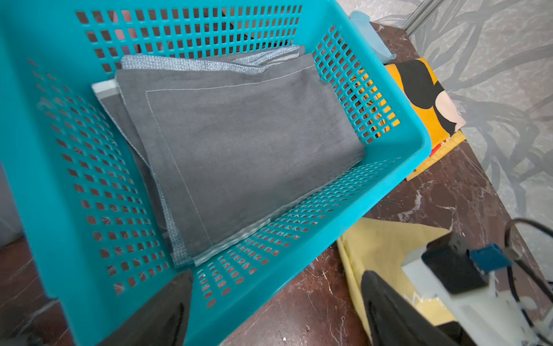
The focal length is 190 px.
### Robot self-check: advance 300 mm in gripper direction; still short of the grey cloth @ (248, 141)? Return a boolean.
false

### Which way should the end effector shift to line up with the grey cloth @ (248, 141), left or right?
The grey cloth @ (248, 141)? left.

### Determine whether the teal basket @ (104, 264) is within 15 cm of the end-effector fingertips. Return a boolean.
true

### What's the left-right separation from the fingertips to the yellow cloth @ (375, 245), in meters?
I'd say 0.148 m to the right.

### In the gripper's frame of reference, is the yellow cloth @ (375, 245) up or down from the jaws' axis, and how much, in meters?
Shift 0.133 m down.

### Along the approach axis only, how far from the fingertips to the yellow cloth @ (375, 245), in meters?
0.147 m along the approach axis.

